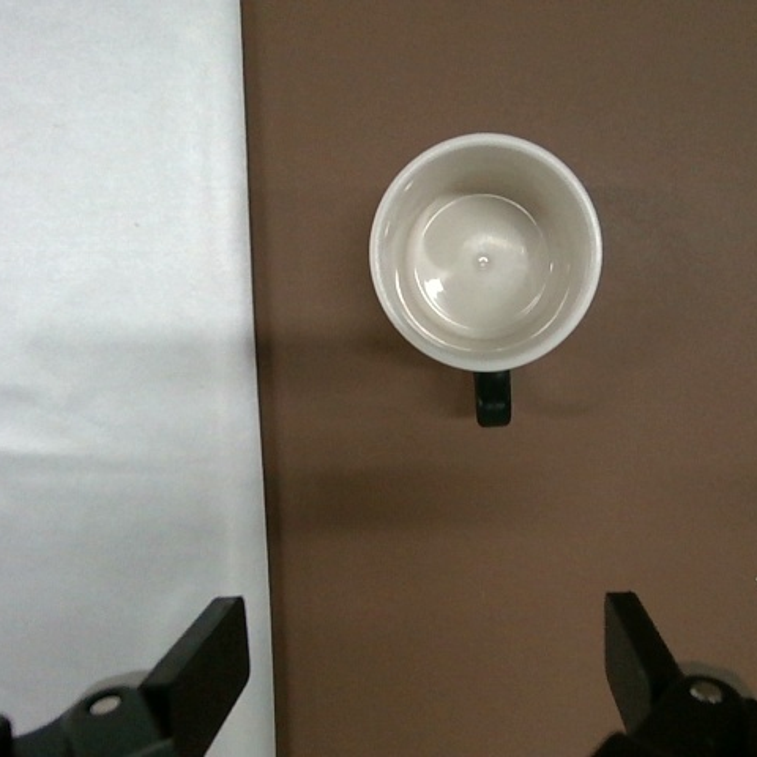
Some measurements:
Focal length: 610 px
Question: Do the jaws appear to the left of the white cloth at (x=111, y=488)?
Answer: Nope.

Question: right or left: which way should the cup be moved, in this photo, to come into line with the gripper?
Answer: left

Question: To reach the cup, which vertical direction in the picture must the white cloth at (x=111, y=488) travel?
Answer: up

